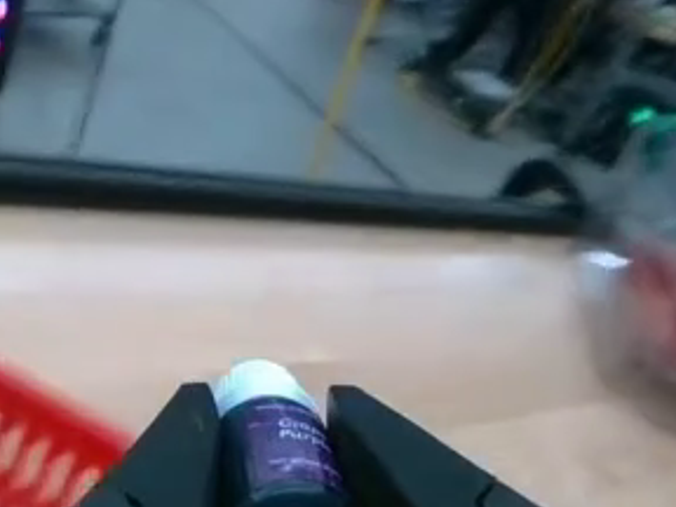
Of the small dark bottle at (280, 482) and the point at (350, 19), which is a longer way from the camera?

The more distant is the point at (350, 19).

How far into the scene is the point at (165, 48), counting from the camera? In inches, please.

It's about 137.9 inches away.

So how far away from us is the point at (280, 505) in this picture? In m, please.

Estimated at 0.077 metres.

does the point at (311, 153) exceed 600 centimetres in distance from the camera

no

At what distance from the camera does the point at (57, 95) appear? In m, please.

The depth is 2.598 metres.

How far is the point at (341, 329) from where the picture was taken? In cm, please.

About 37.6 centimetres from the camera.

